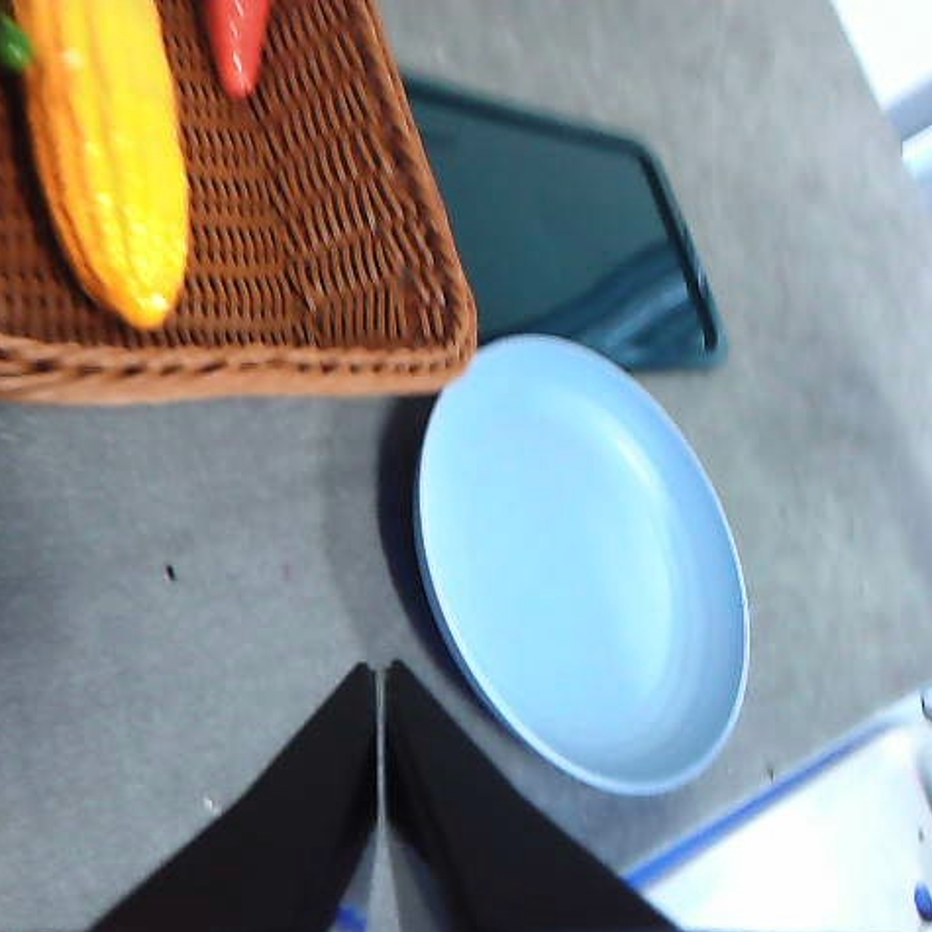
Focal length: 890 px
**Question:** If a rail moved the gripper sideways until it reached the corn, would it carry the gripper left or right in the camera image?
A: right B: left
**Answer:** B

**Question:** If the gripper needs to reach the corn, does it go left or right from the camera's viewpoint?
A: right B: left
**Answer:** B

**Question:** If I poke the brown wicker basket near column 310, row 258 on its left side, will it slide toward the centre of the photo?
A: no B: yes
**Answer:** B

